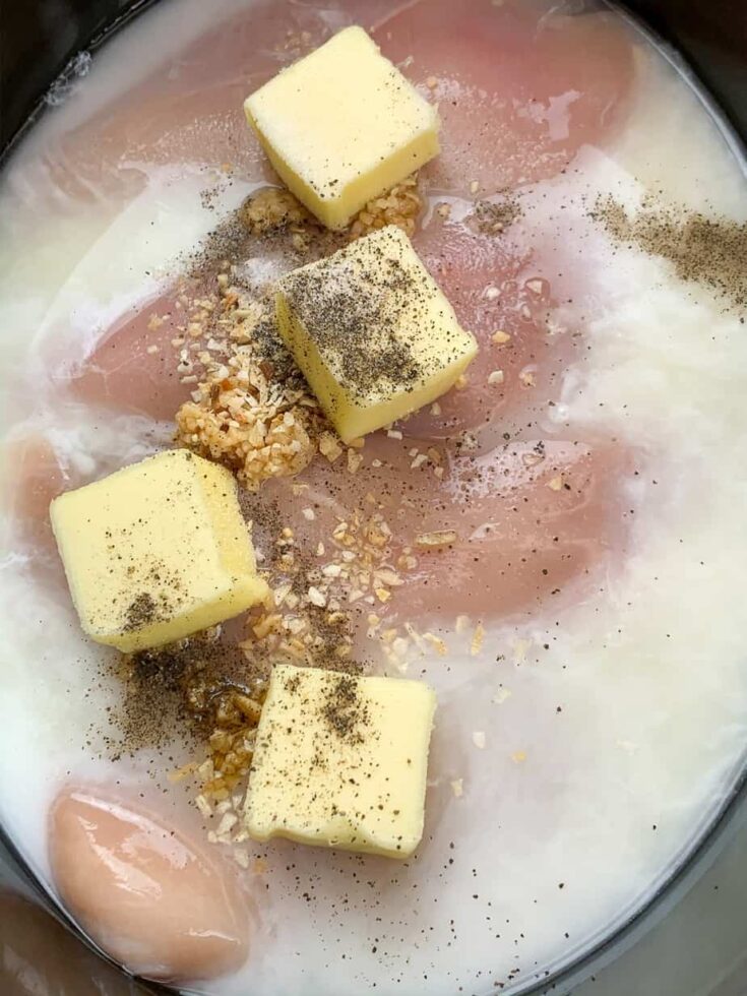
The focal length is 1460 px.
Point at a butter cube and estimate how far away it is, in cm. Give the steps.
Location: (156, 551)
Endpoints: (66, 567), (247, 535)
Size in the image = sqrt((247 - 66)**2 + (567 - 535)**2) = 184 px
Real size ~ 3.7 cm
Depth = focal length * real size / size in the image = 1460 * 3.7 / 184 = 29.4 cm
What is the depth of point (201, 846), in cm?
30.0
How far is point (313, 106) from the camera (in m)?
0.314
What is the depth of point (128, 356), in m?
0.322
